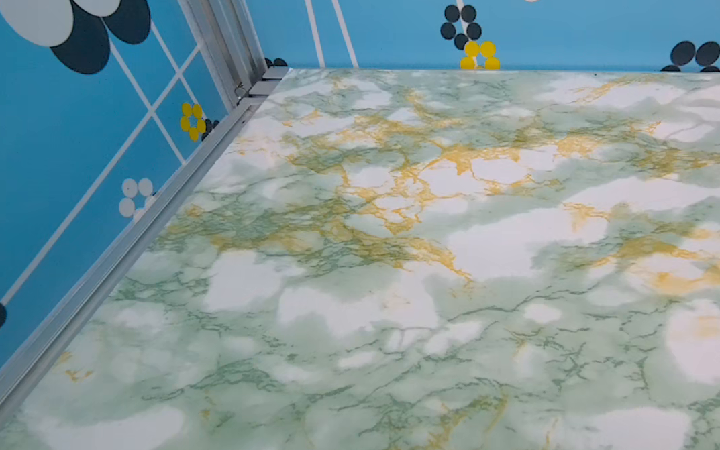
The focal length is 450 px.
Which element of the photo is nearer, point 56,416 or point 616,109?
point 56,416

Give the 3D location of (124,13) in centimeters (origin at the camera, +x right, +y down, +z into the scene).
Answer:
(-17.1, -14.8, 40.2)

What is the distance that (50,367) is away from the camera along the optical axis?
0.271m

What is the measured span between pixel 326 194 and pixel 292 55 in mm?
236

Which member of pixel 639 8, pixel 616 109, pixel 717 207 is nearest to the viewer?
pixel 717 207

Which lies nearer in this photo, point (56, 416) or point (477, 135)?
point (56, 416)

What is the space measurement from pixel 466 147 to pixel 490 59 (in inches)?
6.15

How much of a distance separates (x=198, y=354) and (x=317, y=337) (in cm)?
5.8

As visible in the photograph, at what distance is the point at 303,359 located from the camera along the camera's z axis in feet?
0.734

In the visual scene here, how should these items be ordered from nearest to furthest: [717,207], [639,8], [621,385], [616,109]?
[621,385]
[717,207]
[616,109]
[639,8]

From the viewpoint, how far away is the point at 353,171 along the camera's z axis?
0.323m

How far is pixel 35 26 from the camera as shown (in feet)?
1.131

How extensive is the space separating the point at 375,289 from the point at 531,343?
0.284ft

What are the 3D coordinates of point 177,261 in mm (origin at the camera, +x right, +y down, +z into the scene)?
(-101, 21, 292)

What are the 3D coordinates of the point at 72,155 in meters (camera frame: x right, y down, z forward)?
(-0.190, -0.043, 0.366)

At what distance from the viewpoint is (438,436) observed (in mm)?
181

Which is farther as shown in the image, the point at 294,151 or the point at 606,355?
the point at 294,151

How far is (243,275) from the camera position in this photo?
0.273 metres

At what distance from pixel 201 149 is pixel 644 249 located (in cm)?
39.9

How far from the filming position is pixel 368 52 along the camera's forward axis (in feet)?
1.523

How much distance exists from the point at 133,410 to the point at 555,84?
354 millimetres

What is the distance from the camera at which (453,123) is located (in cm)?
34.5

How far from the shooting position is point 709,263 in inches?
8.19
